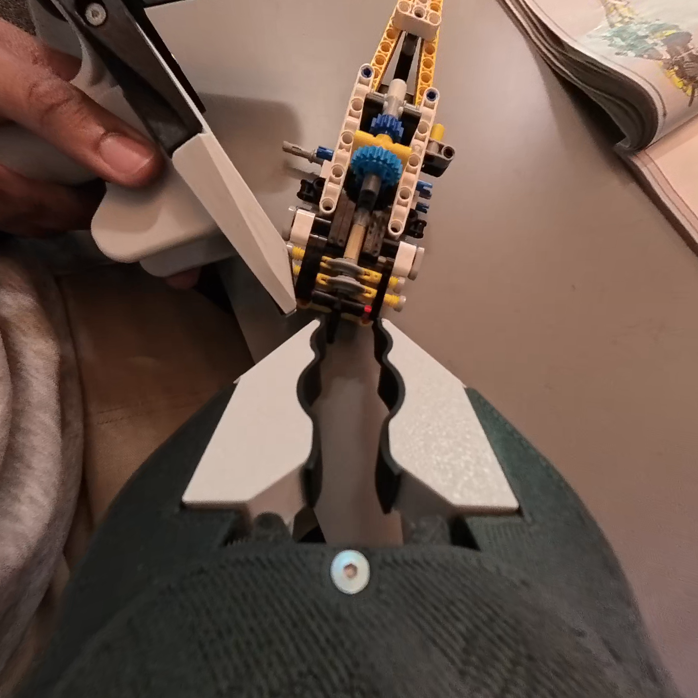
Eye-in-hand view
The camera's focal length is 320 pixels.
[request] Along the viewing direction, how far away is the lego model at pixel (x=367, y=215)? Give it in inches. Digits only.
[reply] 5.7
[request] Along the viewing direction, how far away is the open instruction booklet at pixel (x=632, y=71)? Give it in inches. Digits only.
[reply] 7.8
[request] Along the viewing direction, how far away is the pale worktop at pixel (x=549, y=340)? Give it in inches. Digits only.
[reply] 7.5
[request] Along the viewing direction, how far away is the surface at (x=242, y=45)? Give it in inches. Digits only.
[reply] 7.7
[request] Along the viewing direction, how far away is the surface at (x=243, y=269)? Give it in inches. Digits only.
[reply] 6.8
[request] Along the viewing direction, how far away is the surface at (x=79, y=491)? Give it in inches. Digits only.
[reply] 6.8
